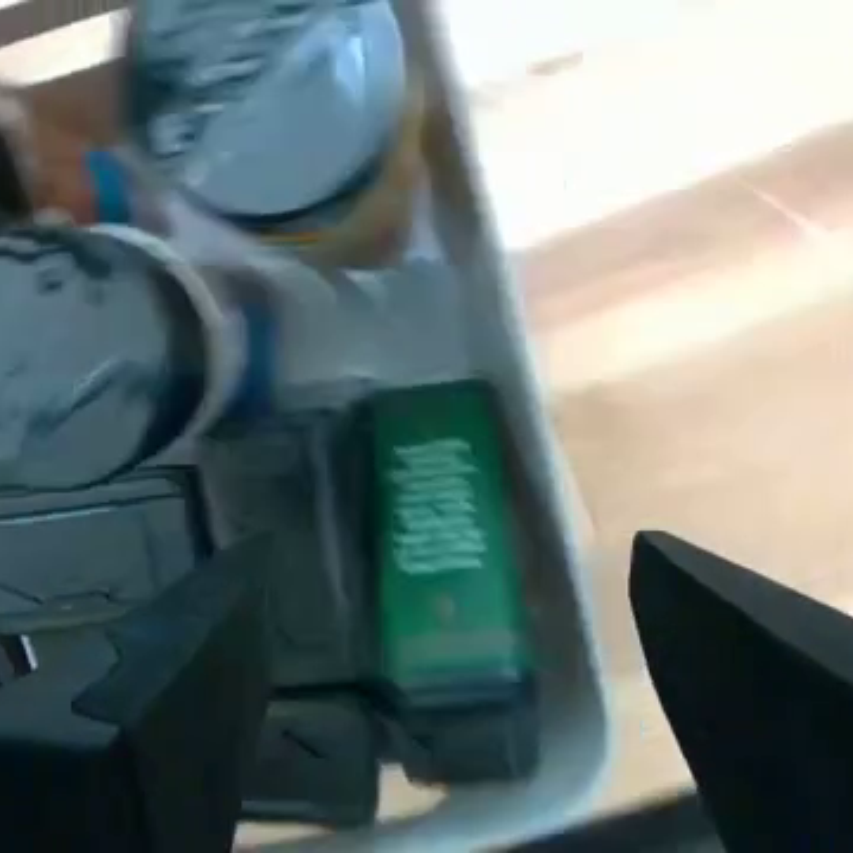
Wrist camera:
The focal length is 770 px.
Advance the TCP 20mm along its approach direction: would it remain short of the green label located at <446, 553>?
Yes.

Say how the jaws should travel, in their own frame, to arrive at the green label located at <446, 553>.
Right by 3mm, then down by 21mm, then forward by 42mm.

